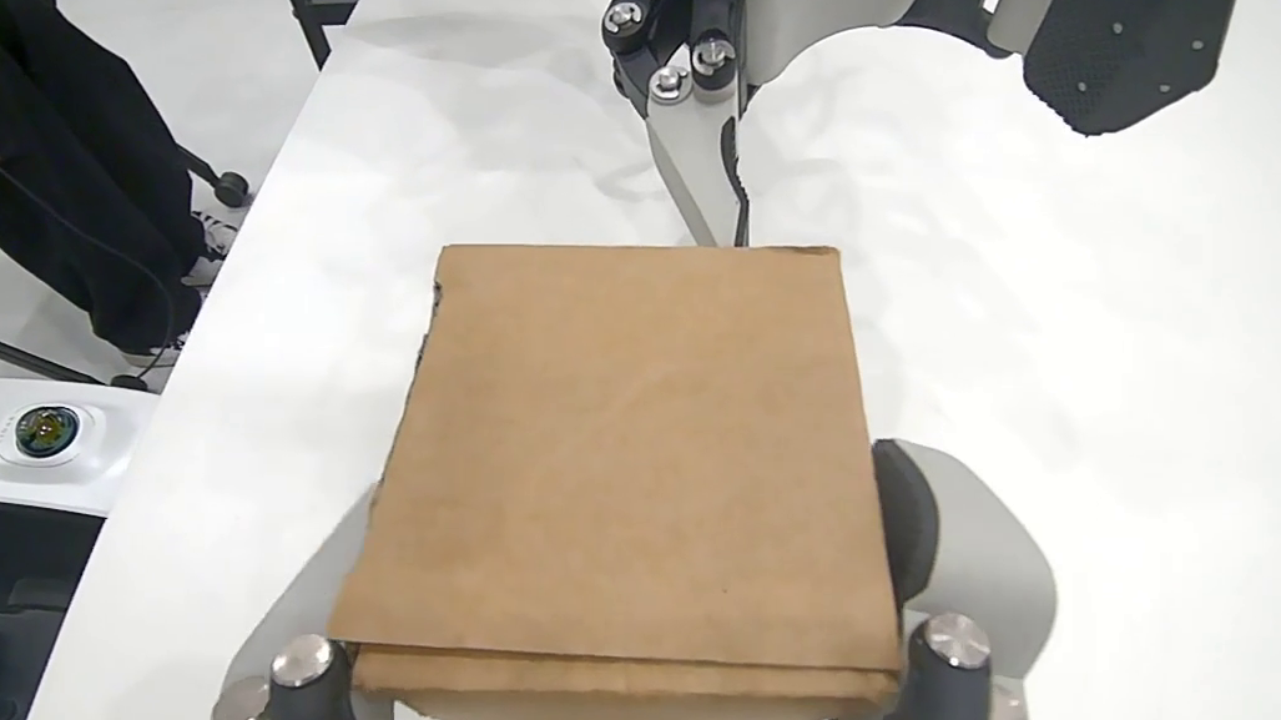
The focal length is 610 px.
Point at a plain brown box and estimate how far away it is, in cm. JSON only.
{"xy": [628, 530], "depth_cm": 9.4}
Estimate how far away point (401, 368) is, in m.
0.213
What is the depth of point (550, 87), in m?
0.286
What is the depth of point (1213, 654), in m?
0.163
